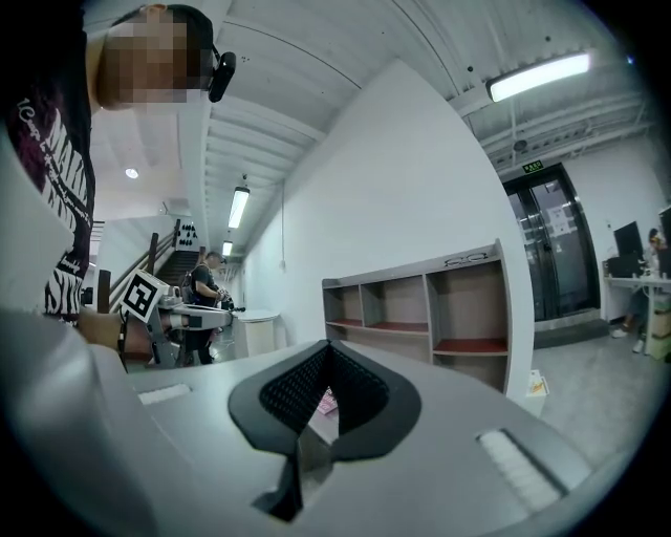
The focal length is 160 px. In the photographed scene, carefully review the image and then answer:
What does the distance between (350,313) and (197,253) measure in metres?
5.750

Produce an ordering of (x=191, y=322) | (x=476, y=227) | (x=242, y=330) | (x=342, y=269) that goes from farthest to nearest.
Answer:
(x=242, y=330), (x=342, y=269), (x=476, y=227), (x=191, y=322)

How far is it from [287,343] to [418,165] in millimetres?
2010

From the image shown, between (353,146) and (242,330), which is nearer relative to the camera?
(353,146)

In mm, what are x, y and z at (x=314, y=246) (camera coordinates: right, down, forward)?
(-172, -147, 1323)

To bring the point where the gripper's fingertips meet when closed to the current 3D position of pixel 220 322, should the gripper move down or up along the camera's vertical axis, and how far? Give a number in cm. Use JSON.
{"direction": "down", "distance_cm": 4.6}

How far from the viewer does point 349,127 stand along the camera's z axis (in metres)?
1.020

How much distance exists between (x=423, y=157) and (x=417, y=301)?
66.7cm

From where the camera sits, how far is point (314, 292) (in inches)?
50.87

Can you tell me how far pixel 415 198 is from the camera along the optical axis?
25.52 inches

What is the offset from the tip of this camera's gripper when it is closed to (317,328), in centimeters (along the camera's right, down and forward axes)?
(-13.4, 47.4, 113.1)

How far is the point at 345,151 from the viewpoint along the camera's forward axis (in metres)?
1.050

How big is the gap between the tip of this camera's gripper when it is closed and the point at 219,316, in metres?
0.226

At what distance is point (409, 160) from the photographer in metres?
0.661

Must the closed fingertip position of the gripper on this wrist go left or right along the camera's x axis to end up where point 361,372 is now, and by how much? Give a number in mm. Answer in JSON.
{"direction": "right", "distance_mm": 21}

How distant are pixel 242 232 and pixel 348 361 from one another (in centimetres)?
424.7

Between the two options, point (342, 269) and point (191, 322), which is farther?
point (342, 269)

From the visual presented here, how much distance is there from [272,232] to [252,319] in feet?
4.574

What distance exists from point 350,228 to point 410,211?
15.74 inches

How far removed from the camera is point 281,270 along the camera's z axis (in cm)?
189.9

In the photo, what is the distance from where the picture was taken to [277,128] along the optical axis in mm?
1316

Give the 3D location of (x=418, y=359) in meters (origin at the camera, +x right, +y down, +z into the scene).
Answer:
(0.378, 0.425, 0.599)

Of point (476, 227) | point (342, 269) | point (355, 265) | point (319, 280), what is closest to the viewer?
point (476, 227)

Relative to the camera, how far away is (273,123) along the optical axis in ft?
4.083

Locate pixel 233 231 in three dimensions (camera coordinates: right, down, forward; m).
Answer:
(-2.443, -0.802, 3.412)

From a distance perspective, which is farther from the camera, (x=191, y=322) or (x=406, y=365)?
(x=191, y=322)

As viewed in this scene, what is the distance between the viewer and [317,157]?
1380 mm
